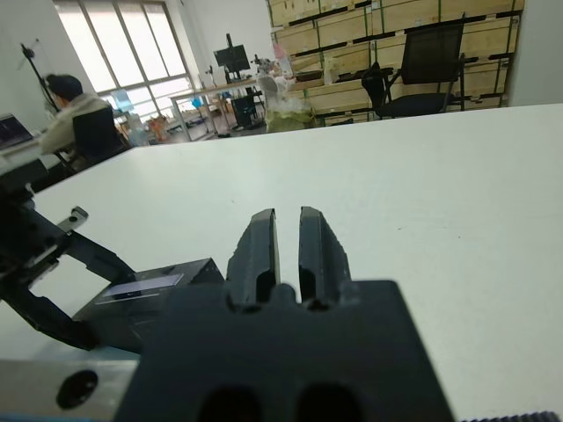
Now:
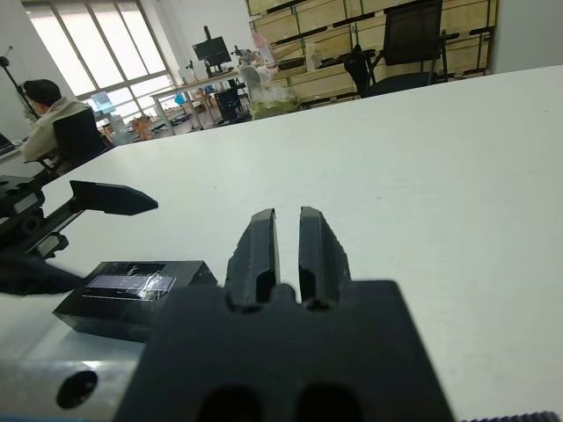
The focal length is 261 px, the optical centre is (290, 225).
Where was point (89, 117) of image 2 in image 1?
[108, 115]
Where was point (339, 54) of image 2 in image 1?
[357, 70]
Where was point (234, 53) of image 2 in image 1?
[253, 61]
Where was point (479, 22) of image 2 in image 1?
[499, 48]
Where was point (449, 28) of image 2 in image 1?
[468, 52]
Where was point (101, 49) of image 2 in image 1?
[125, 49]
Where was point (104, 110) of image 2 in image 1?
[122, 108]
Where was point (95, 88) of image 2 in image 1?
[116, 86]
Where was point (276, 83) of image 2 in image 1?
[293, 94]
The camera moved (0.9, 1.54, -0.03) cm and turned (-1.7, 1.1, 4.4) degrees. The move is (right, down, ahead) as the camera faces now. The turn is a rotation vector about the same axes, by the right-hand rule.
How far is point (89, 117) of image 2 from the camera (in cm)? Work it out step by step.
Match in image 1: (108, 115)
Lens distortion: small
Without the rotation = (108, 115) rotated by (1.7, -1.1, -4.4) degrees = (90, 119)
Shift in y = 119 - 117 = 2 px, too small to triangulate
Depth by eye ≈ 201.9 cm
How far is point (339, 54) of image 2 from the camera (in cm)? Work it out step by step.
Match in image 1: (357, 70)
Lens distortion: small
Without the rotation = (357, 70) rotated by (1.7, -1.1, -4.4) degrees = (340, 55)
Shift in x = 340 - 339 = 1 px, too small to triangulate
Depth by eye ≈ 261.0 cm
